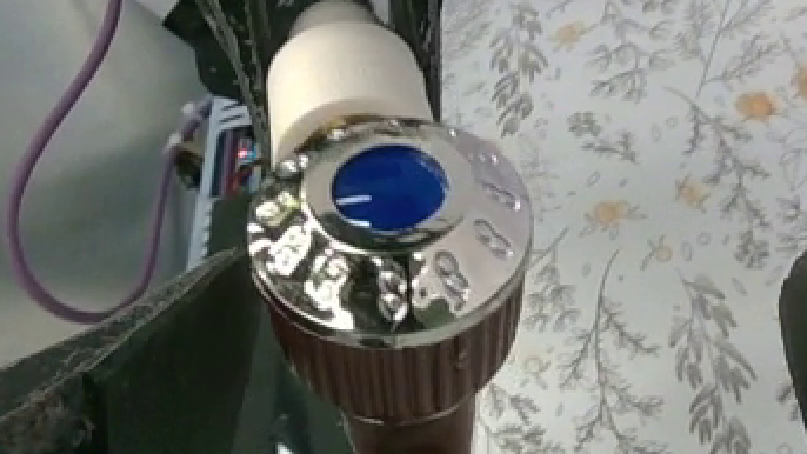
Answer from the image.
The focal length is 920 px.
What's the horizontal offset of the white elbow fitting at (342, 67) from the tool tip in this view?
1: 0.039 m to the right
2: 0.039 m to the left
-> 2: 0.039 m to the left
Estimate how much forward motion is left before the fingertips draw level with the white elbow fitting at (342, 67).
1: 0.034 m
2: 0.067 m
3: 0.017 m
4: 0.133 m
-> 2: 0.067 m
